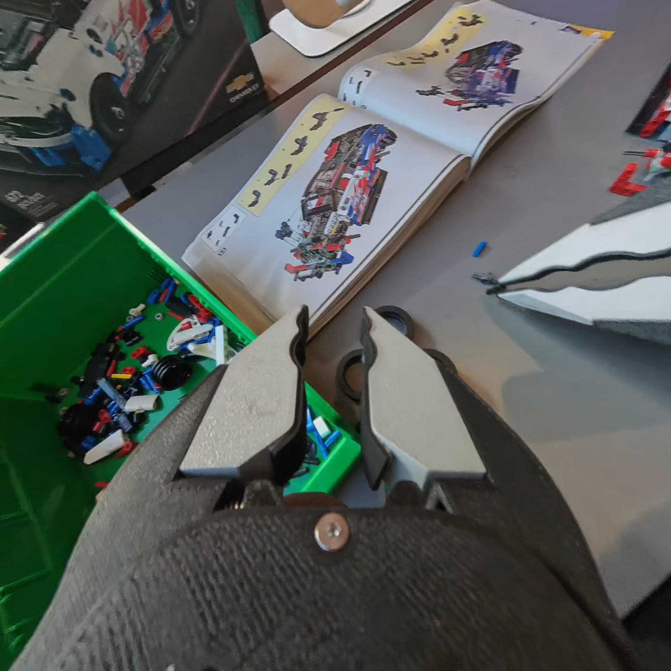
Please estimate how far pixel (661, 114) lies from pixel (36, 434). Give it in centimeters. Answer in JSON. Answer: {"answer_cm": 63.0}
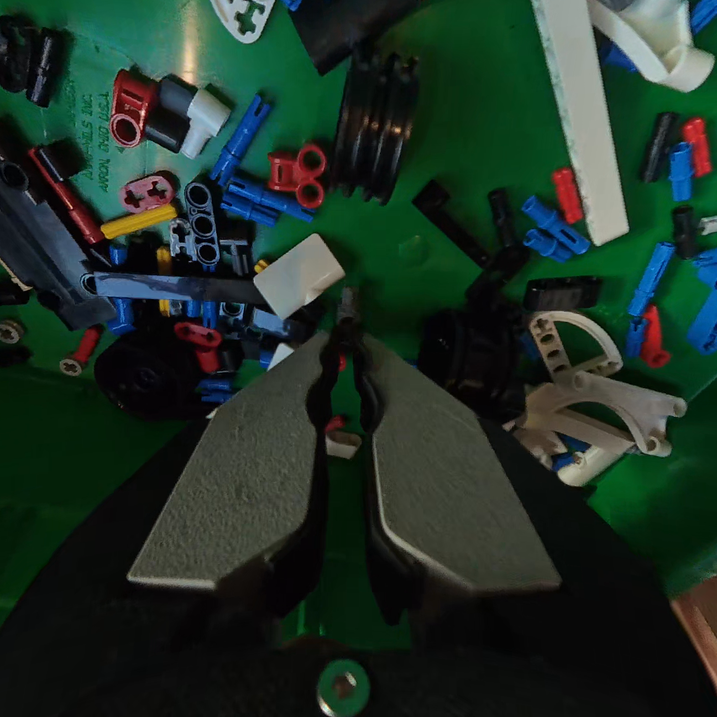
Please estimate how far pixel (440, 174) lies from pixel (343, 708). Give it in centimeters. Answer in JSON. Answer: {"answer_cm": 12.0}
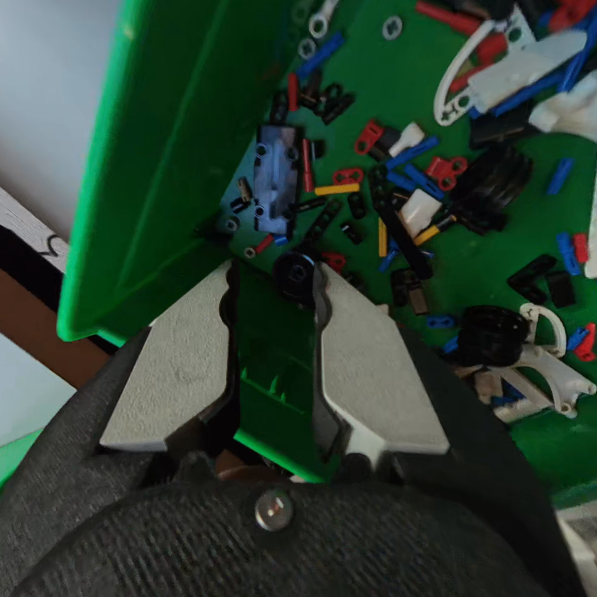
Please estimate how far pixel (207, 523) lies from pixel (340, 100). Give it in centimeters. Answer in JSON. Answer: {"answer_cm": 16.4}
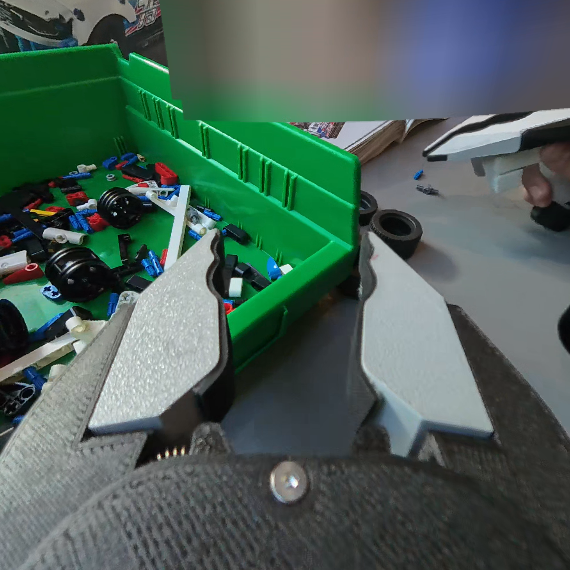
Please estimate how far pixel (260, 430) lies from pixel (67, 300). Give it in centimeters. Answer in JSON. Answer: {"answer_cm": 14.3}
